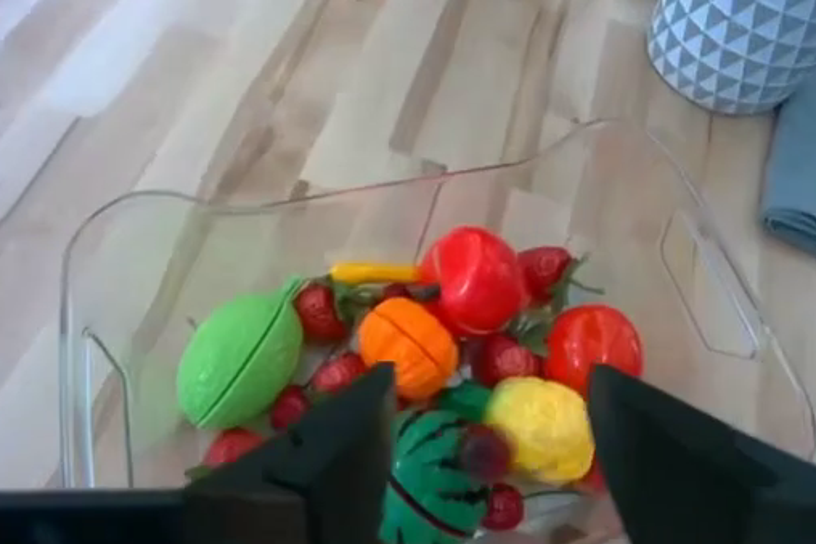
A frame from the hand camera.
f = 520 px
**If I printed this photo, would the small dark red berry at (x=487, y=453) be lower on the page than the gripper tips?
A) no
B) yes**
B)

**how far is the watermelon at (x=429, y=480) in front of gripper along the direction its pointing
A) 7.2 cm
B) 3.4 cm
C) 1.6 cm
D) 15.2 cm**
A)

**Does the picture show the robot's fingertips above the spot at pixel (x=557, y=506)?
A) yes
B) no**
A)

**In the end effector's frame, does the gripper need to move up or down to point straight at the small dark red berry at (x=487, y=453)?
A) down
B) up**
A)

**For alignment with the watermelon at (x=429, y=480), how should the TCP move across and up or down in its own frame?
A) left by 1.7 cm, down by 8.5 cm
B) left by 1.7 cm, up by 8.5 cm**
A)

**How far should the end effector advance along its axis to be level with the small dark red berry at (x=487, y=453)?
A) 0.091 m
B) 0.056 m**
A)

